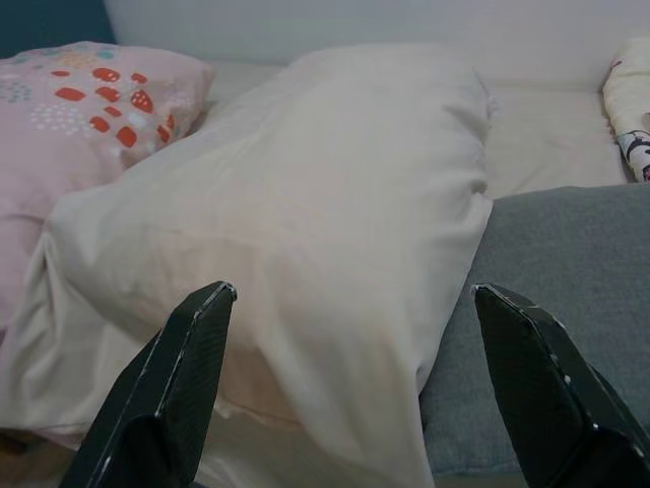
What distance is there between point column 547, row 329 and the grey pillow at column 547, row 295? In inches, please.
roughly 8 in
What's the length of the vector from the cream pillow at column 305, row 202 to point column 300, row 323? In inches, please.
roughly 3 in
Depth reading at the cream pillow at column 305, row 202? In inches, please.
roughly 11 in
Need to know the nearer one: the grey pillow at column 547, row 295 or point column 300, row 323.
point column 300, row 323
